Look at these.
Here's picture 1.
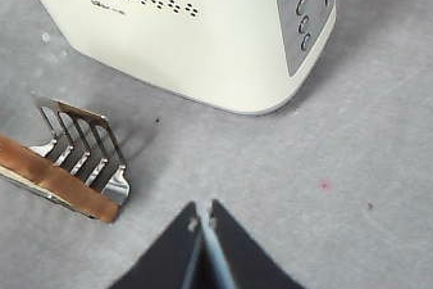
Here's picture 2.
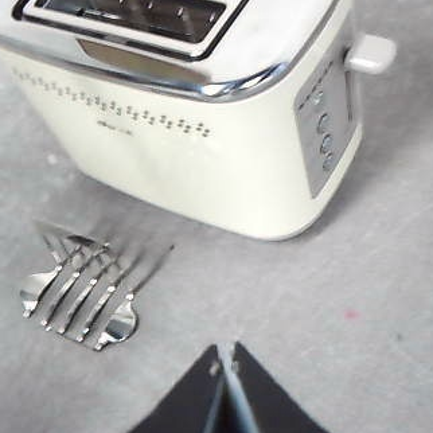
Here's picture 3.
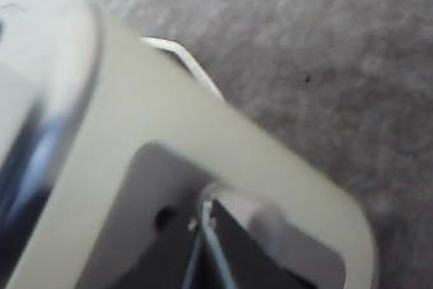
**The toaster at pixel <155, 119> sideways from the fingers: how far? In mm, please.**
14 mm to the left

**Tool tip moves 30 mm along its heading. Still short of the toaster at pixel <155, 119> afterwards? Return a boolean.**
True

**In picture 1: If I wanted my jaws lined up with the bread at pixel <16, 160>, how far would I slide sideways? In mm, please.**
118 mm to the left

